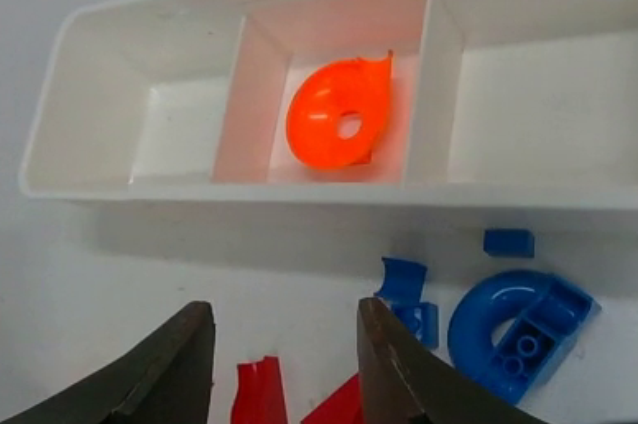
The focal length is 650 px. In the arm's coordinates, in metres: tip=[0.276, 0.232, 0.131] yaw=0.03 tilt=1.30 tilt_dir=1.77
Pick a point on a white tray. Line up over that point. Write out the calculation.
White tray: at (551, 27)
Going straight down, the gripper lands at: (455, 374)
Gap right in the image ≈ 0.055 m
Gap up in the image ≈ 0.120 m
Image right, in the arm's axes = (cos(yaw), sin(yaw)) = (cos(0.03), sin(0.03)) = (1.000, 0.030)
Image up, in the arm's axes = (-sin(yaw), cos(yaw)) = (-0.030, 1.000)
Move = gap right * image right + gap up * image up = 0.055 * (1.000, 0.030) + 0.120 * (-0.030, 1.000) = (0.051, 0.122) m
Goal = tip + move = (0.276, 0.232) + (0.051, 0.122) = (0.327, 0.354) m
Length of the move = sqrt(0.051^2 + 0.122^2) = 0.132 m
Lined up to begin with (within 0.02 m)? 0.132 >= 0.02, so no
